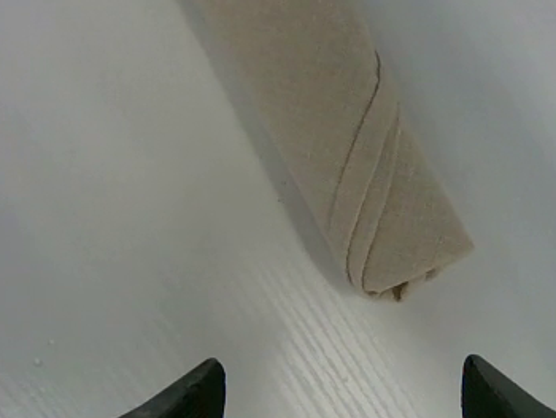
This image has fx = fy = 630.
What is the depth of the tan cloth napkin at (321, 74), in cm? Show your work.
Physical span ≈ 4.7 cm
Opposite edges: (259, 110), (372, 45)
Apparent span = sqrt((372 - 259)^2 + (110 - 45)^2) = 130 px
Depth = focal length * physical span / apparent span = 630 * 4.7 / 130 = 22.8 cm
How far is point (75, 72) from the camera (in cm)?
22.8
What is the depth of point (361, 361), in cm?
25.8
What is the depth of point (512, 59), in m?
0.28
